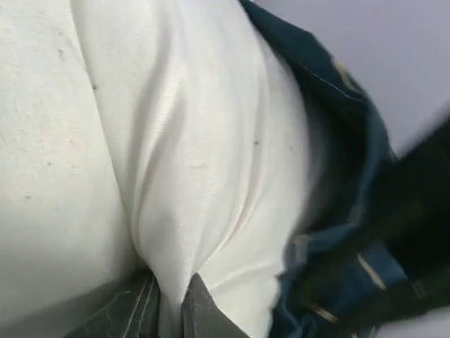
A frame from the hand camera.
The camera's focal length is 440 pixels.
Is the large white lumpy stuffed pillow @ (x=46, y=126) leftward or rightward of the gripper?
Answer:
Pretty sure it's left.
